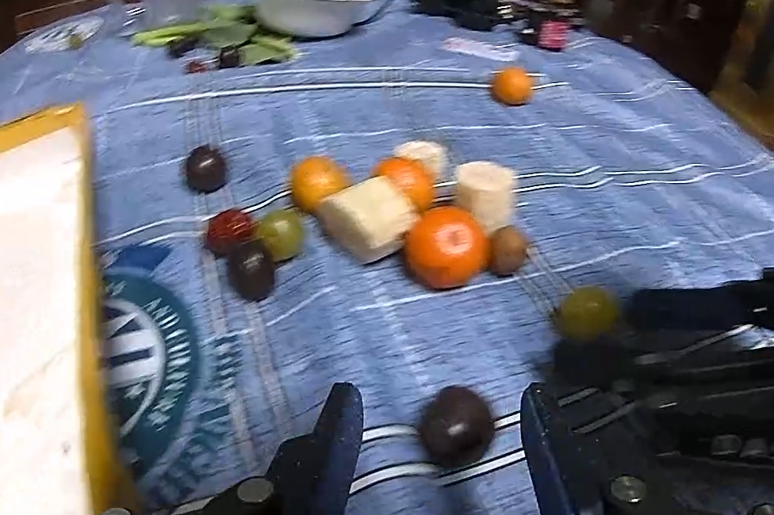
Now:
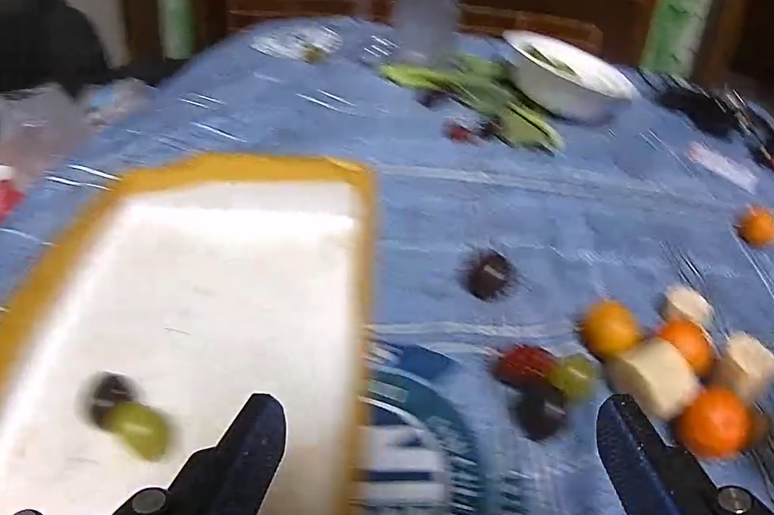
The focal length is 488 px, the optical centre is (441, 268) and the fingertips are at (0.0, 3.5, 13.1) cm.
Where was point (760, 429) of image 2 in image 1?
[507, 244]
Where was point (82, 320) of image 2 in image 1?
out of view
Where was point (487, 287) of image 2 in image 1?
[204, 180]
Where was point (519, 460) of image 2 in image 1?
[232, 321]
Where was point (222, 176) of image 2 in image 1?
out of view
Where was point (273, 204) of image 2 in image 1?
[15, 169]
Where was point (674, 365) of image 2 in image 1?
[385, 196]
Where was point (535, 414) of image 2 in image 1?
[240, 273]
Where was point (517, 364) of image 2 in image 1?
[218, 231]
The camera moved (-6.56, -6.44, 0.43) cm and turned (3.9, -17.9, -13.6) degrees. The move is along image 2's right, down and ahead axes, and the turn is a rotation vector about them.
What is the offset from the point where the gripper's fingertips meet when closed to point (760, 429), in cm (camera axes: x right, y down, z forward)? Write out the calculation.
Match in image 1: (507, 244)
Lens distortion: too large to triangulate
Depth ≈ 20.5 cm
Right of the camera ≈ 16.6 cm
Down from the camera ≈ 8.4 cm
From the fingertips = (right, down, depth) - fingertips = (16.6, 8.4, 20.5) - (0.0, 3.5, 13.1) = (16.6, 4.9, 7.4) cm
Between the fingers? no
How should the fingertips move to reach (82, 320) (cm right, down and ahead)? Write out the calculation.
Match in image 1: out of view, so can't triangulate
Depth ≈ 22.4 cm
Right of the camera ≈ -20.7 cm
Down from the camera ≈ 3.0 cm
From the fingertips = (right, down, depth) - fingertips = (-20.7, 3.0, 22.4) - (0.0, 3.5, 13.1) = (-20.7, -0.5, 9.3) cm
Between the fingers? no
